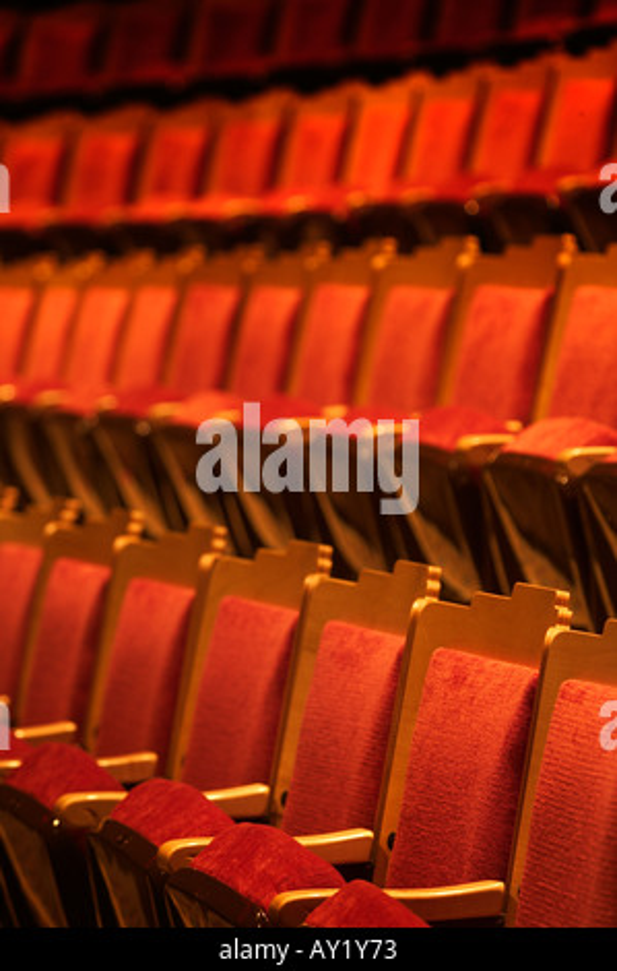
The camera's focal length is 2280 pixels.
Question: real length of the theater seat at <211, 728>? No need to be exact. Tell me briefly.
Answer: 91 centimetres.

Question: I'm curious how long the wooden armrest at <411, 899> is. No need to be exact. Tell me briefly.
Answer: Estimated 41 centimetres.

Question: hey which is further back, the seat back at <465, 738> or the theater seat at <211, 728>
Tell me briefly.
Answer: Farther: the theater seat

